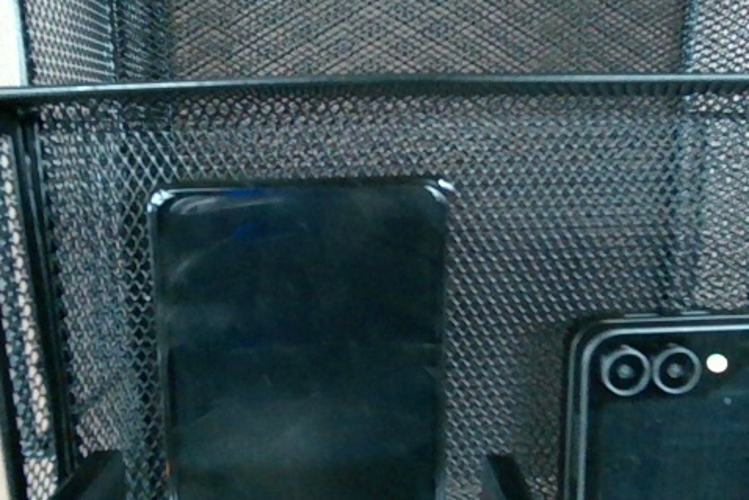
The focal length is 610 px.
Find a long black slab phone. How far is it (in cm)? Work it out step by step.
Pixel: (298, 340)
Opposite edges: (163, 400), (439, 400)
Apparent size = 439 - 163 = 276 px
Physical size ≈ 6.8 cm
Depth = focal length · physical size / apparent size = 610 · 6.8 / 276 = 15.0 cm
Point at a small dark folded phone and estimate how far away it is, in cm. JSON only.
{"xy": [713, 466], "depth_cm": 15.7}
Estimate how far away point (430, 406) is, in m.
0.152
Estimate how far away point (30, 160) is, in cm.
14.2
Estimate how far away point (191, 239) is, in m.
0.143
